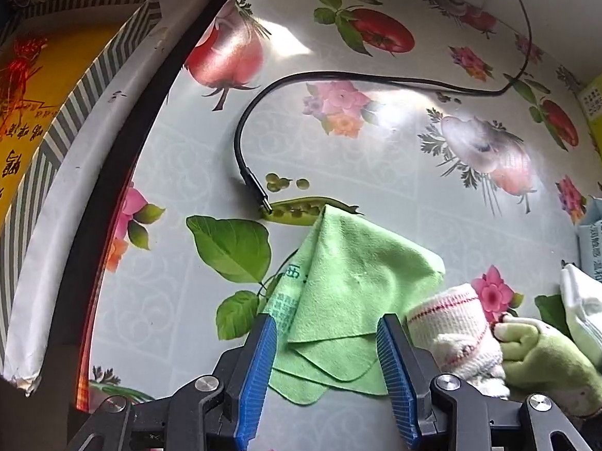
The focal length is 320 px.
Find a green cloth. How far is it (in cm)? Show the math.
Pixel: (352, 299)
Edge pixels: (294, 404), (384, 228)
Size in the image = sqrt((384 - 294)^2 + (404 - 228)^2) = 198 px
Real size ≈ 11.0 cm
Depth = focal length * real size / size in the image = 320 * 11.0 / 198 = 17.8 cm
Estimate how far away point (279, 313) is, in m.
0.160
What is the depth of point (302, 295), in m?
0.164
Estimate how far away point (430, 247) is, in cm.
19.5
